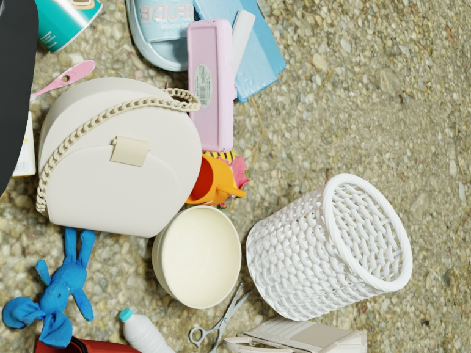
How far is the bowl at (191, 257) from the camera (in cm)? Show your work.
Edges: (197, 205), (197, 309)
Physical size ~ 15.9 cm
Size in the image = 309 - 205 = 104 px
Focal length ~ 560 px
Distance from the camera = focal length * physical size / size in the image = 560 * 15.9 / 104 = 85.6 cm
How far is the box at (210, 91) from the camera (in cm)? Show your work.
Edges: (209, 19), (215, 151)
Physical size ~ 20.8 cm
Size in the image = sqrt((215 - 209)**2 + (151 - 19)**2) = 132 px
Distance from the camera = focal length * physical size / size in the image = 560 * 20.8 / 132 = 88.2 cm
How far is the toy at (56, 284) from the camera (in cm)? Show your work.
Edges: (91, 230), (20, 328)
Physical size ~ 16.0 cm
Size in the image = sqrt((91 - 20)**2 + (328 - 230)**2) = 121 px
Distance from the camera = focal length * physical size / size in the image = 560 * 16.0 / 121 = 74.0 cm
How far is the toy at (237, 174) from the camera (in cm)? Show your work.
Edges: (208, 151), (223, 209)
Physical size ~ 10.1 cm
Size in the image = sqrt((223 - 208)**2 + (209 - 151)**2) = 60 px
Distance from the camera = focal length * physical size / size in the image = 560 * 10.1 / 60 = 94.3 cm
